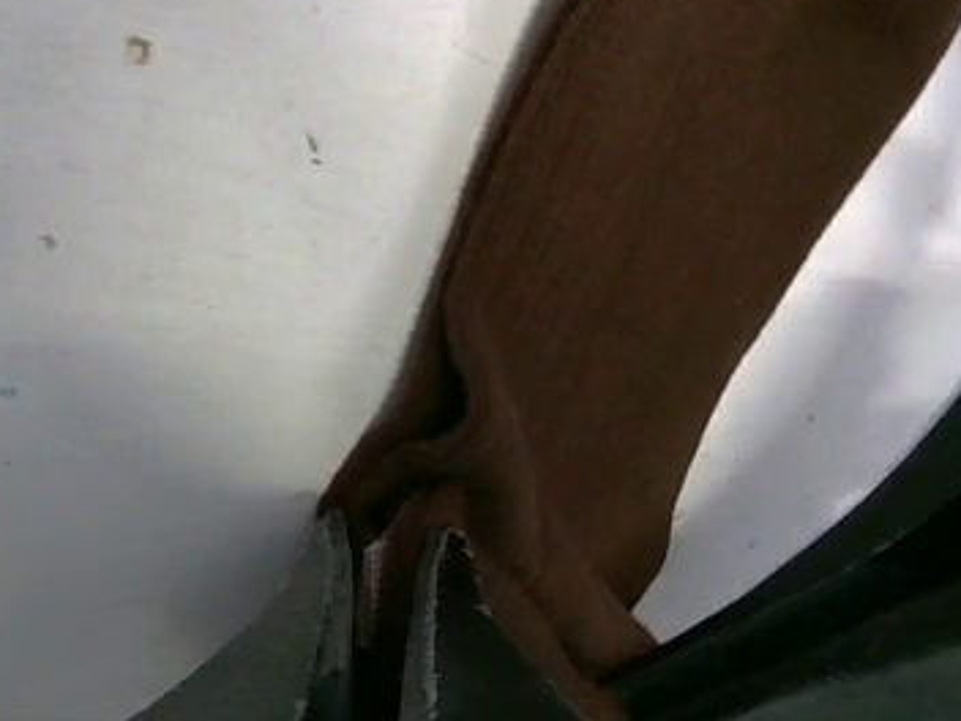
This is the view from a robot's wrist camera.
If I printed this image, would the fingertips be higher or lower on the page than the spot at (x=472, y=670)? higher
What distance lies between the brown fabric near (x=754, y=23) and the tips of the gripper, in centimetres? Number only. 10.5
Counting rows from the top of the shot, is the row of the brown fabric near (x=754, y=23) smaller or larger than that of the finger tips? smaller
